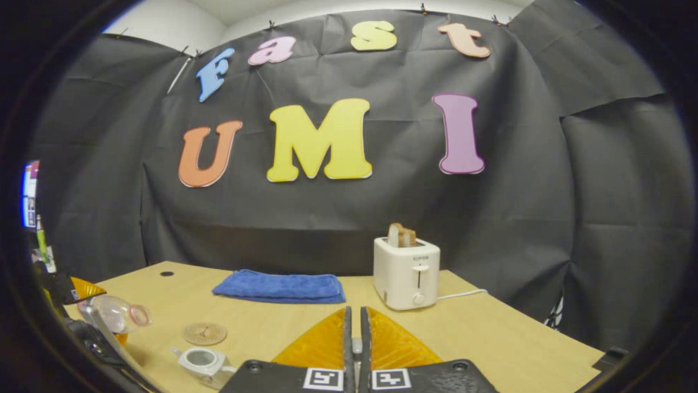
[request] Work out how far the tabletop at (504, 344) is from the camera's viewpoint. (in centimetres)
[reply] Around 25.3 cm
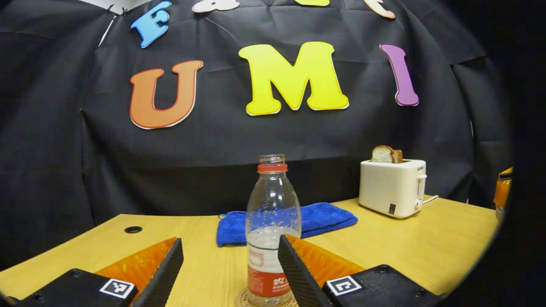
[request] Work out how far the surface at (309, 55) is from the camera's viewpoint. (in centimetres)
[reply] Around 59.0 cm
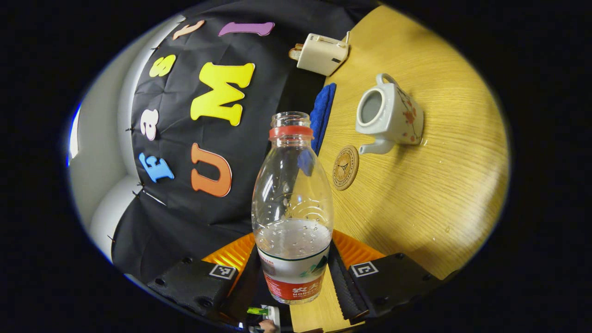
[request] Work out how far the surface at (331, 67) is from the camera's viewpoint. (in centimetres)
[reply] Around 42.0 cm
